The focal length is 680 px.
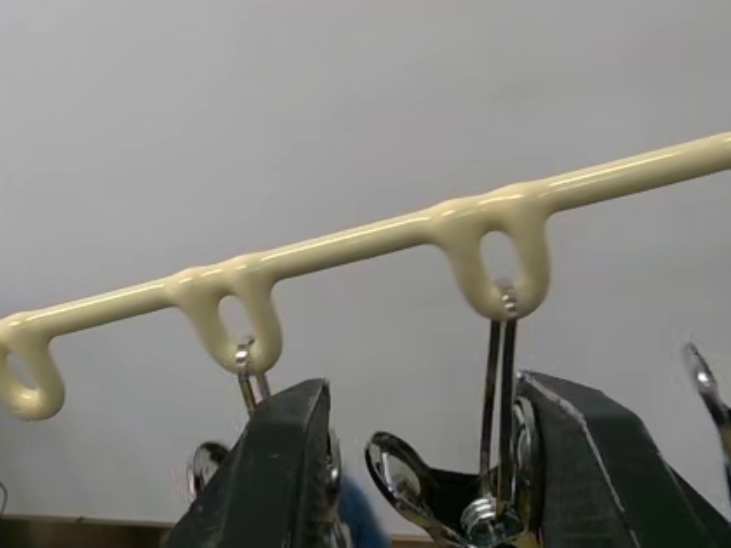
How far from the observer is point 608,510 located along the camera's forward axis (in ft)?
0.226

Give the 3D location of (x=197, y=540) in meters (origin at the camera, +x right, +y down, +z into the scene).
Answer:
(-0.017, 0.027, 0.066)

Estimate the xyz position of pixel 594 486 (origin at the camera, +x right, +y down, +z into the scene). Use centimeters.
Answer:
(2.5, 2.4, 7.4)

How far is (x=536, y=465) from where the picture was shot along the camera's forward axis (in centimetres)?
9.3

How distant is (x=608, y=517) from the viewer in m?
0.069

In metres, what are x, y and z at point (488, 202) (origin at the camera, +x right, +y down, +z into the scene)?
(0.024, -0.013, 0.132)

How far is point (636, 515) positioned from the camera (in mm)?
65

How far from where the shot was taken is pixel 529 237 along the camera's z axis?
0.436ft

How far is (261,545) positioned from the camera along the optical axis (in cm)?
6.4

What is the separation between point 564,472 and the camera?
0.273 feet

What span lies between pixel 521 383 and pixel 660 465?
0.034 meters

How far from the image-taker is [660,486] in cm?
6.8

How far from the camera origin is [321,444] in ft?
0.281
